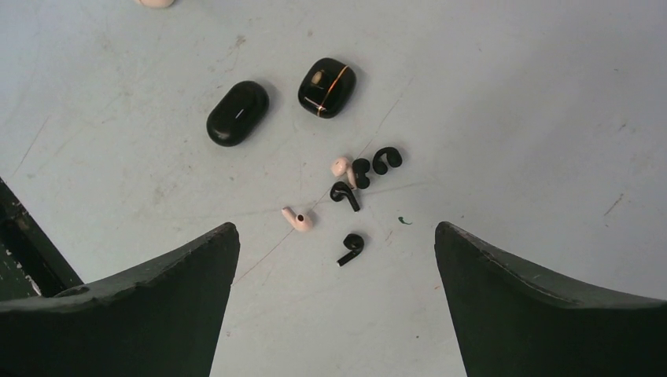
(1) In this wrist-cam shot, is the cream earbud at pixel (300,220) right of the fingers?
Solution: Nope.
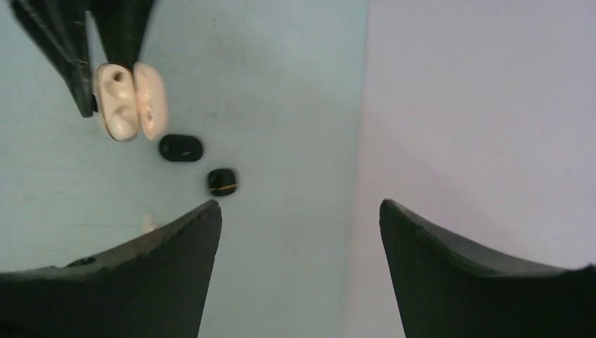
(2) In this wrist-cam shot, is the peach charging case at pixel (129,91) right of the fingers?
Solution: Nope.
